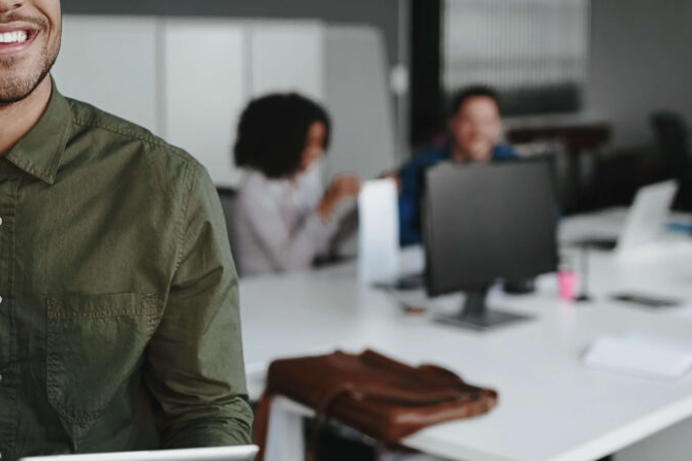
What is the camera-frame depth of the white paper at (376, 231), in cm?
359.0
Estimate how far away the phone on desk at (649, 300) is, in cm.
336.1
